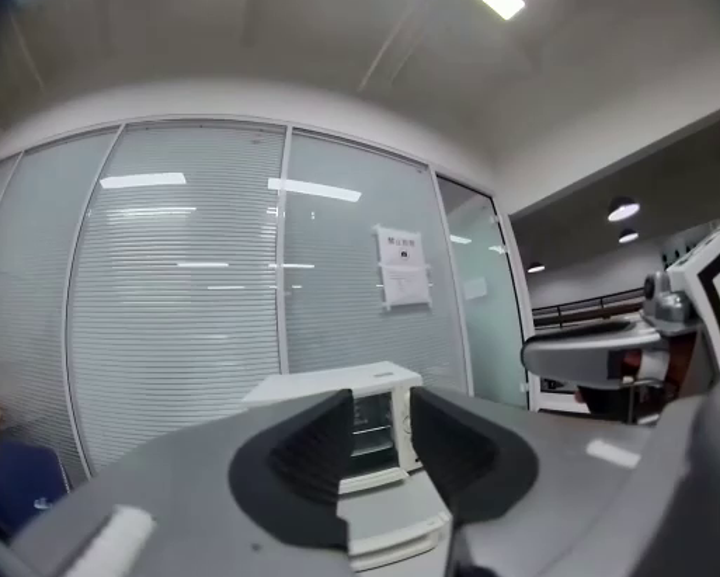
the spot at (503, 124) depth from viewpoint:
1803 millimeters
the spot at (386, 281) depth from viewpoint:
1120 millimeters
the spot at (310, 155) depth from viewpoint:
1112 millimeters
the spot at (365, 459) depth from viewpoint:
476 millimeters
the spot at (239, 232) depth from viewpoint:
881 millimeters
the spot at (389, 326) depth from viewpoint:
1082 millimeters
